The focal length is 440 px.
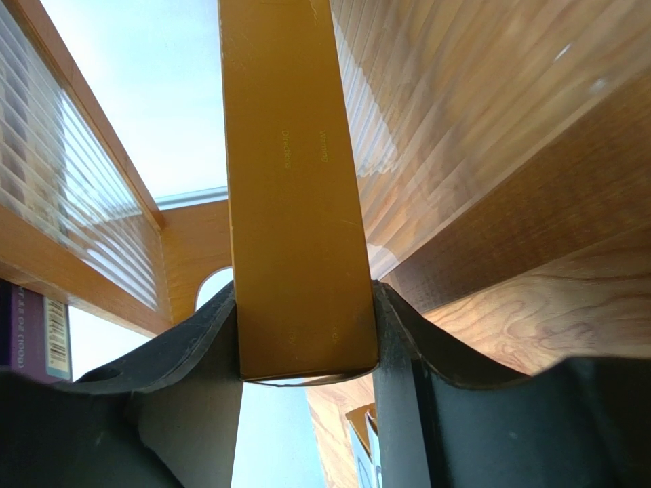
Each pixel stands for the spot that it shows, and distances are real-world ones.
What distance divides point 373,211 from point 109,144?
19.3cm

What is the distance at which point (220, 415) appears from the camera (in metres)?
0.105

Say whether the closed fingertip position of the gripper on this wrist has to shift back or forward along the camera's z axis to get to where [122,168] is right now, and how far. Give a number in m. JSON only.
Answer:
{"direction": "forward", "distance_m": 0.181}

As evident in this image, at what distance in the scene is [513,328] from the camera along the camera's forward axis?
143mm

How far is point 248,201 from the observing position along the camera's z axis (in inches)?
5.08

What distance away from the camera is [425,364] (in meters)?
0.080

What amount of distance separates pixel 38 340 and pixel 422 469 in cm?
14.8

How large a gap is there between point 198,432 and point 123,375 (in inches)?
0.89

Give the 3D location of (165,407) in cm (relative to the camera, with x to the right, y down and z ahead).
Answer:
(-2.5, 2.5, 6.7)

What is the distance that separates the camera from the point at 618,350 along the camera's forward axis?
10.5 centimetres

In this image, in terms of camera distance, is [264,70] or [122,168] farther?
[122,168]

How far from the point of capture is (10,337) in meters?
0.140

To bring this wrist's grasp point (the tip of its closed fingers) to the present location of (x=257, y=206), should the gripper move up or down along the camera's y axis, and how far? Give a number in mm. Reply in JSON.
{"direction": "up", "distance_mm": 28}

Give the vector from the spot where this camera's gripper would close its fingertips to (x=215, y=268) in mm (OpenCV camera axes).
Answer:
(-110, 9, 312)

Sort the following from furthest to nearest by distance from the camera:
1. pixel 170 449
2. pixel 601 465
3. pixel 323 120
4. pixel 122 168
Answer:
pixel 122 168, pixel 323 120, pixel 170 449, pixel 601 465

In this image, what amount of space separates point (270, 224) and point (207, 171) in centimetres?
67.8

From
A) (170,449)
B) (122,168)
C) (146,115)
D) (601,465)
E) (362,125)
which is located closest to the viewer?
(601,465)

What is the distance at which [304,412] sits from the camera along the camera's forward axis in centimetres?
82.7

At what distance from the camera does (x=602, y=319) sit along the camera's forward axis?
0.108m

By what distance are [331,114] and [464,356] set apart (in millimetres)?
88

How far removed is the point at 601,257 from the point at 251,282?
88mm

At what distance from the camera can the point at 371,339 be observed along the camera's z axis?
0.122 metres

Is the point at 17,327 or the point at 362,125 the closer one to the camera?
the point at 17,327

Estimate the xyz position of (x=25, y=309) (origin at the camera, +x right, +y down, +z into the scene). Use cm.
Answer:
(-10.9, 2.4, 15.3)

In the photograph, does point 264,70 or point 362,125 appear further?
point 362,125

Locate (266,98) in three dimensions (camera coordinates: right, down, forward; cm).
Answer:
(-1.9, -4.7, 14.0)

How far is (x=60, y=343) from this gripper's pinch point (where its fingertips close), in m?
0.107
